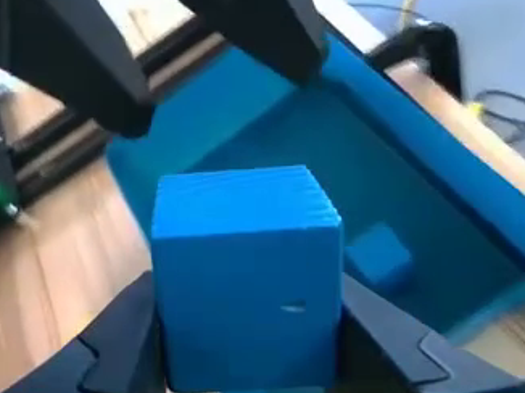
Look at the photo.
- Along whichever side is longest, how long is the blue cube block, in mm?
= 41
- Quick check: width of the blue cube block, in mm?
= 29
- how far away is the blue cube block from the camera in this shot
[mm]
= 82
